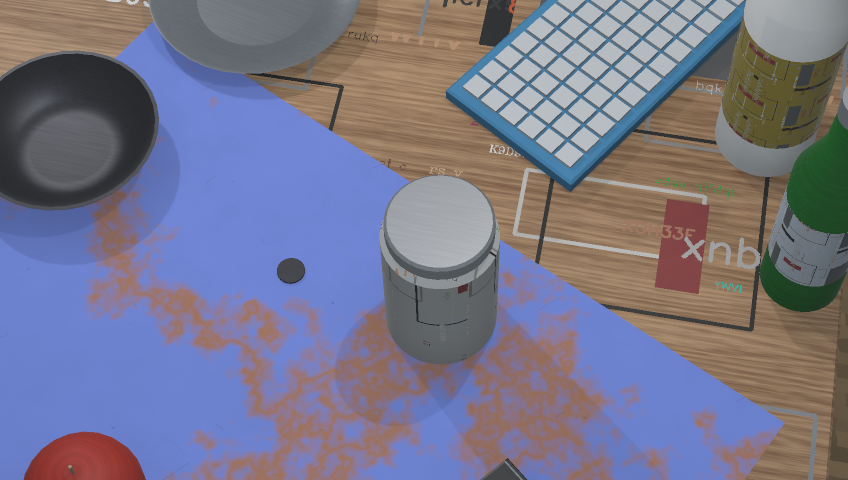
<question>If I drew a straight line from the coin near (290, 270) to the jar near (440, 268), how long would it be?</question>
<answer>~0.19 metres</answer>
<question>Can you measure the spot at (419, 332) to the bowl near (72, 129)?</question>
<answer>~0.35 metres</answer>
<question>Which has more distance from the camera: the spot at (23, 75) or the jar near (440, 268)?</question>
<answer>the spot at (23, 75)</answer>
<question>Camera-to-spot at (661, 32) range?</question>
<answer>~1.32 metres</answer>
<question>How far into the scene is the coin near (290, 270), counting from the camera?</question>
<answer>~1.24 metres</answer>
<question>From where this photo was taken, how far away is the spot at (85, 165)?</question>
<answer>~1.29 metres</answer>
